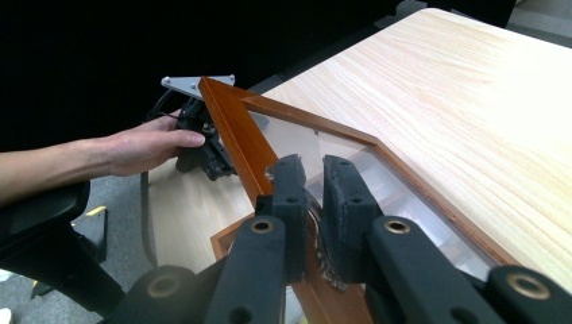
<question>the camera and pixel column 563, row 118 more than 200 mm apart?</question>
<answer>yes</answer>
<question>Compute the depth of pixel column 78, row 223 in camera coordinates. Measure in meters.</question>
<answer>1.466 m</answer>
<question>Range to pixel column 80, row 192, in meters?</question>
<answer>0.377 m</answer>
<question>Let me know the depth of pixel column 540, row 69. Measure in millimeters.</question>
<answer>378 mm</answer>
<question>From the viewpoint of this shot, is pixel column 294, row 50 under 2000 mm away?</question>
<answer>yes</answer>
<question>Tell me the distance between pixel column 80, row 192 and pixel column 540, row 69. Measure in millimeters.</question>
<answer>618 mm</answer>
